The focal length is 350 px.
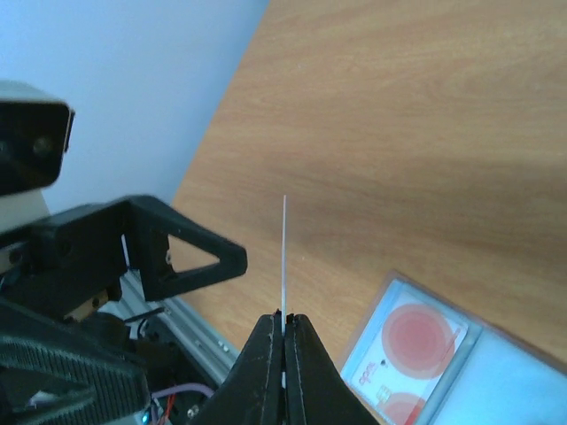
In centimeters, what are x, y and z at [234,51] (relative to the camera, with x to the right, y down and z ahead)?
(-10.2, -34.6, 75.8)

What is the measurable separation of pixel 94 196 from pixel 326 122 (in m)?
0.459

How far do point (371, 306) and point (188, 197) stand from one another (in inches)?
16.11

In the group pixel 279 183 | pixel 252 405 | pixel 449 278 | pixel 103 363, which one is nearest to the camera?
pixel 252 405

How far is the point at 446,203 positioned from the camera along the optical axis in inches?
11.54

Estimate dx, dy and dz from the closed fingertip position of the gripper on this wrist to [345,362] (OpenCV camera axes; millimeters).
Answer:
(55, 98, 205)

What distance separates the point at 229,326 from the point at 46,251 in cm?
29.1

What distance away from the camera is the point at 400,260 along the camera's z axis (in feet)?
0.991

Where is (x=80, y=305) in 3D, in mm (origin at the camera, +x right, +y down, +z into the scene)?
(-106, 51, 182)

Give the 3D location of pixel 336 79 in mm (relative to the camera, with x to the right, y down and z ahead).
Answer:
(73, -173, 460)

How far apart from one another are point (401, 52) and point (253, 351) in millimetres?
412

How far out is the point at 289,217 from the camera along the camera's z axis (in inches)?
16.43

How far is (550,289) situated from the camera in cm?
22.4

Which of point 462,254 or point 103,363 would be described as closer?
point 103,363

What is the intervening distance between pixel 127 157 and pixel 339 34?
0.440 metres

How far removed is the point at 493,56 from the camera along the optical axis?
1.037ft

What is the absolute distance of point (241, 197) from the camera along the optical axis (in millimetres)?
504

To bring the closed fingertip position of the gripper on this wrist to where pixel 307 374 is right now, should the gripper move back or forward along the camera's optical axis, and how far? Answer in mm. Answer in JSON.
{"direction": "back", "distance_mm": 33}

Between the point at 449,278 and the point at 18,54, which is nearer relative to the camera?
the point at 449,278

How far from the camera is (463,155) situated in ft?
0.981

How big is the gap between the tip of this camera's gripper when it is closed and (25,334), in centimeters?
7.6

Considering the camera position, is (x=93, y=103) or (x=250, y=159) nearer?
(x=250, y=159)

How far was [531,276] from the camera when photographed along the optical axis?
233 mm

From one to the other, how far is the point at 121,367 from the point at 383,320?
22.5 cm

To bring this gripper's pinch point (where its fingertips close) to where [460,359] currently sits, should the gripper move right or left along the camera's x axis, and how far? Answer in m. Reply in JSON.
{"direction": "right", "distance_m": 0.123}

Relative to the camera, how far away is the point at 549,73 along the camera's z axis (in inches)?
10.87

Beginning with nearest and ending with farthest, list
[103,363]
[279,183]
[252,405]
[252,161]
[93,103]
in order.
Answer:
[252,405] < [103,363] < [279,183] < [252,161] < [93,103]
